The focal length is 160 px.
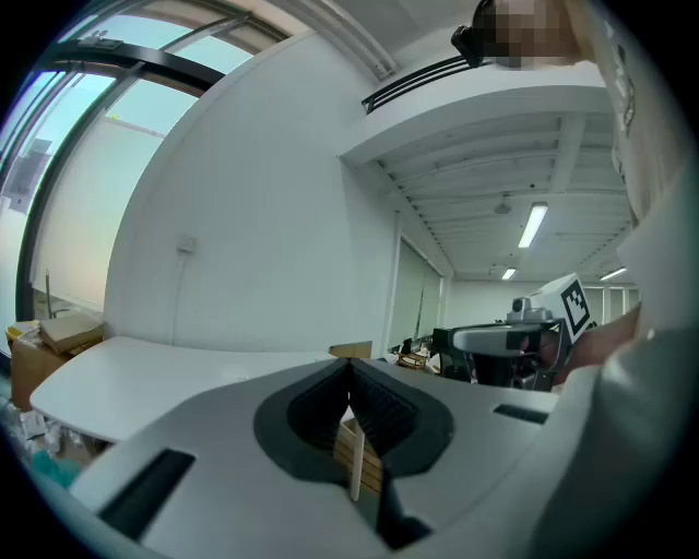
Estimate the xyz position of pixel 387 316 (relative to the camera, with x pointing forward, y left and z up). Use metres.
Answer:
(1.834, -0.427, -0.430)

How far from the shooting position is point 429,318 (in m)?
3.696

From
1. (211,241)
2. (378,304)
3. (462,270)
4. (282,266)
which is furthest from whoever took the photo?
(462,270)

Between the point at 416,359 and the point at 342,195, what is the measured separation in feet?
6.970

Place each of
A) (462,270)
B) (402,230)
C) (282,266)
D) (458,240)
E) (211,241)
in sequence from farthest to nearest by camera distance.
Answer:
(462,270)
(458,240)
(402,230)
(282,266)
(211,241)

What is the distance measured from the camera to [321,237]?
1.179 meters

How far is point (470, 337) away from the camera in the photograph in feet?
0.512

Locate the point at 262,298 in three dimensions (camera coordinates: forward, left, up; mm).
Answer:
(875, 498, -115)

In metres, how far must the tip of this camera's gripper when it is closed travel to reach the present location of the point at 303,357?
0.860

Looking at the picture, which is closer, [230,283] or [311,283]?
[230,283]

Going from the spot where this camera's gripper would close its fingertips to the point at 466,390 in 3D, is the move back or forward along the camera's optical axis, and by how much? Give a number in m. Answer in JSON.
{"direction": "back", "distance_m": 0.056}

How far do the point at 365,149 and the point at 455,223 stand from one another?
6.417 ft

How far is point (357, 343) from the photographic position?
148.1 cm

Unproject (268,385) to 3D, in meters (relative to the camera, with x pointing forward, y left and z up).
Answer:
(0.063, 0.037, -0.049)

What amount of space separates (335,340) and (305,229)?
88.0cm

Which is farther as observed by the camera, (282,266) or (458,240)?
(458,240)

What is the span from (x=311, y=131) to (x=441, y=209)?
1.927 meters

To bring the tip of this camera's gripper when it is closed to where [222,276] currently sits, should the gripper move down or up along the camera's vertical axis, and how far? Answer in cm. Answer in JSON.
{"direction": "up", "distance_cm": 6.3}

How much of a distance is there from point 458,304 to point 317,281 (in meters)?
4.566

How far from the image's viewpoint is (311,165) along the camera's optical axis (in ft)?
3.552

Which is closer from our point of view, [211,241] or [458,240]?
[211,241]

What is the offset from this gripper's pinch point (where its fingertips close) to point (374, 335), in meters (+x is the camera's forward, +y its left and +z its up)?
(1.570, -0.248, -0.553)

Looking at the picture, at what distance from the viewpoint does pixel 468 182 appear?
1472mm

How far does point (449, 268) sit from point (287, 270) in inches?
179.96

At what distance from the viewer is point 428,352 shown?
3.156 m

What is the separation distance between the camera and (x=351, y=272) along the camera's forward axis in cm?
141.4

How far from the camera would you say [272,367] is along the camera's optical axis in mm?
643
